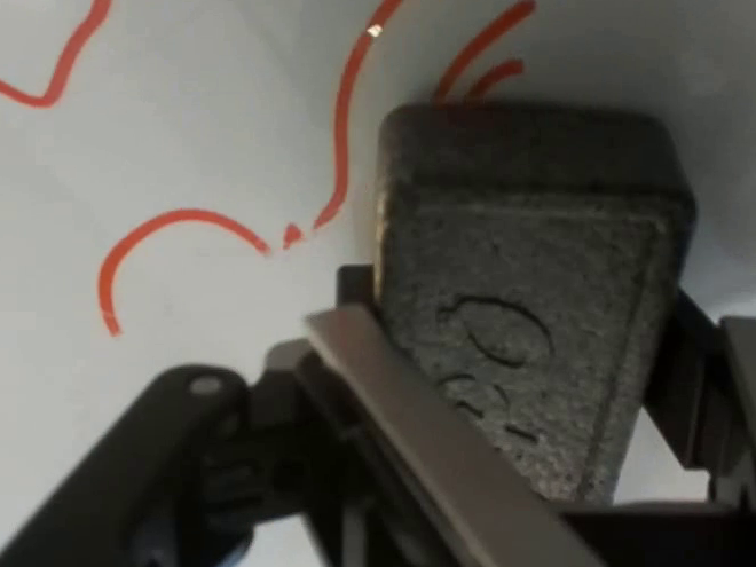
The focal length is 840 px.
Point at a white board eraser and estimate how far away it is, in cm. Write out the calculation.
Position in the image: (532, 274)
Endpoints: (375, 295), (673, 307)
Size in the image = √((673 − 375)² + (307 − 295)²) = 298 px
Real size ≈ 4.9 cm
Depth = focal length × real size / size in the image = 840 × 4.9 / 298 = 13.8 cm
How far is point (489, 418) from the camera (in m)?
0.153
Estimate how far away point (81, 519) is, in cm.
8.5
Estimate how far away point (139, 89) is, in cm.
16.3
